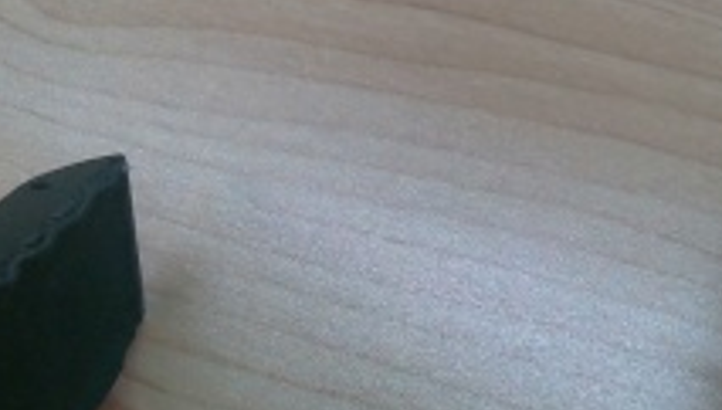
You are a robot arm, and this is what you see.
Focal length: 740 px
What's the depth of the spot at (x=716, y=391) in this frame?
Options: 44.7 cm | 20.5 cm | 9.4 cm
9.4 cm

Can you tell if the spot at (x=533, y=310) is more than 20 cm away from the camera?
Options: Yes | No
No

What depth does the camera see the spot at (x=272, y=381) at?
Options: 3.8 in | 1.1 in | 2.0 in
3.8 in

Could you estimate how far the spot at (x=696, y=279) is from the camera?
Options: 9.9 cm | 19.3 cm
9.9 cm

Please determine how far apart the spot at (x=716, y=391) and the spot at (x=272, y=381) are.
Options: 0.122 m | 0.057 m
0.057 m

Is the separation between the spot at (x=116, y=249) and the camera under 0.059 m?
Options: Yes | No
No

